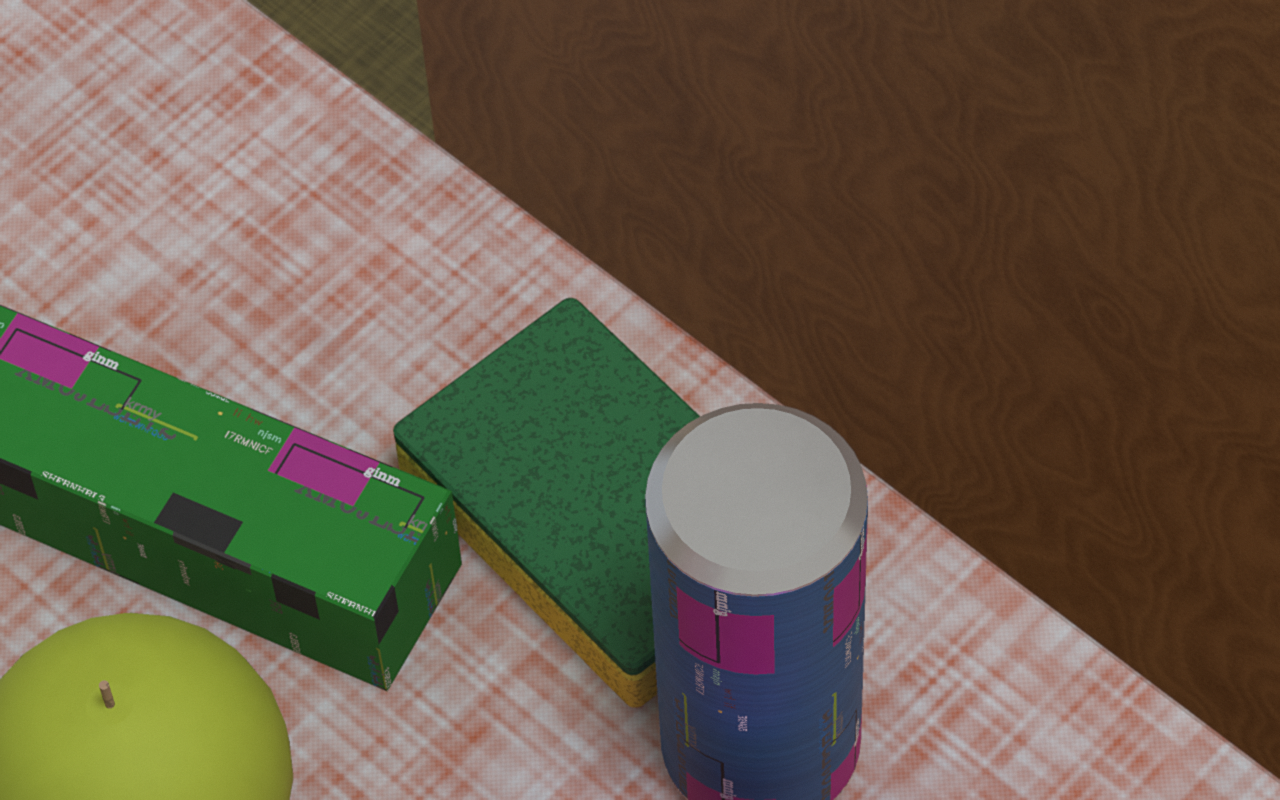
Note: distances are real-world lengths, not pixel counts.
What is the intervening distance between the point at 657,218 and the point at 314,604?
0.42 meters

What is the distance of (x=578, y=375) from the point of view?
1104 millimetres

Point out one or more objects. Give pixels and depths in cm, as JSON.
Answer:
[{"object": "can", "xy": [758, 604], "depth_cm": 95.0}]

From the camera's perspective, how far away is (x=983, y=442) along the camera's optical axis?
4.546 ft

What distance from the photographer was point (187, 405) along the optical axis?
1.08 meters

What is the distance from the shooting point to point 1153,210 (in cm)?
119.9

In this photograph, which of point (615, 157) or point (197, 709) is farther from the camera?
point (615, 157)

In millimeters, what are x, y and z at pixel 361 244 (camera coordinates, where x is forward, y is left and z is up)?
(1160, 80, 45)

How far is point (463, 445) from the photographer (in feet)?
3.59

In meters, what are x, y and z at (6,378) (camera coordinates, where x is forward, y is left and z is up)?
(1.091, 0.172, 0.006)

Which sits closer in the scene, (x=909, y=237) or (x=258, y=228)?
(x=258, y=228)

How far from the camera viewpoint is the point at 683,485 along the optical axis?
37.72 inches

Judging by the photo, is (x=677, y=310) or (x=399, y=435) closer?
(x=399, y=435)

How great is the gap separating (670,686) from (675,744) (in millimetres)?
31

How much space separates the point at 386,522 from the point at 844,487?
158mm

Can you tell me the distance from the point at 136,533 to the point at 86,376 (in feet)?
0.16

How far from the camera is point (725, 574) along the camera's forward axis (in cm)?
94.6

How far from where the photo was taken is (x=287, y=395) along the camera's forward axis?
1134mm
